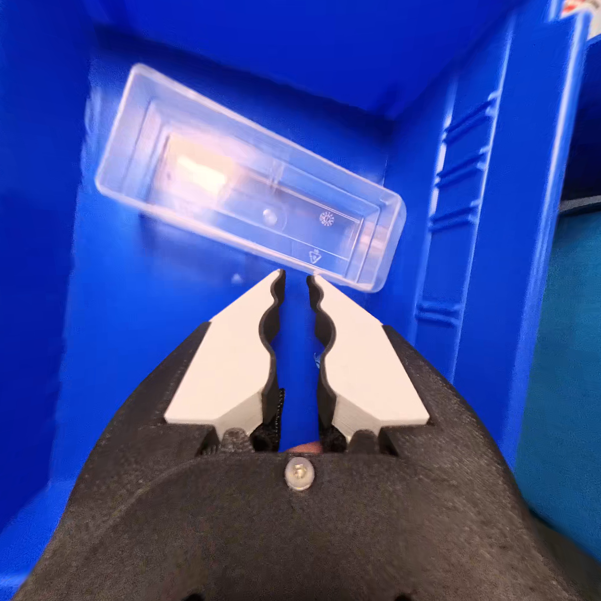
Question: dist the blue bin at [146, 325] to the spot at [585, 524]? (Unit: inches) No need to be exact. Use a full sentence.
Answer: The segment joining the blue bin at [146, 325] and the spot at [585, 524] has a length of 18 in.

Question: What is the depth value of the blue bin at [146, 325]? (Unit: inches) No need to be exact. Use a full sentence.
Answer: The blue bin at [146, 325] has a depth from the camera of 6 in.

Question: Checking: how far is the spot at [131, 24] from the spot at [466, 331]? (Unit: inches) No need to be exact. Use a full sentence.
Answer: The distance of the spot at [131, 24] from the spot at [466, 331] is about 9 in.

Question: Estimate the distance from the camera to the spot at [466, 331]. (Unit: inches) No need to be exact. Use a full sentence.
Answer: As far as I can tell, the spot at [466, 331] is 4 in from the camera.

Question: If I'm looking through this camera, how far away is the spot at [585, 524]? (Unit: inches) No need to be exact. Use a full sentence.
Answer: The camera sees the spot at [585, 524] at a depth of 10 in.

Question: Could you estimate how far the spot at [449, 465] is from the camera? (Unit: inches) No need to be exact. Use a full sentence.
Answer: The picture puts the spot at [449, 465] at a depth of 2 in.

Question: Checking: how far is the spot at [81, 333] from my camera right now? (Unit: inches) No need to be exact. Use a full sentence.
Answer: Looking through the camera, the spot at [81, 333] is about 6 in away.

Question: What's the camera's distance to the spot at [131, 24]? (Unit: inches) No need to be exact. Use a full sentence.
Answer: Measured from the camera, the spot at [131, 24] is 5 in away.

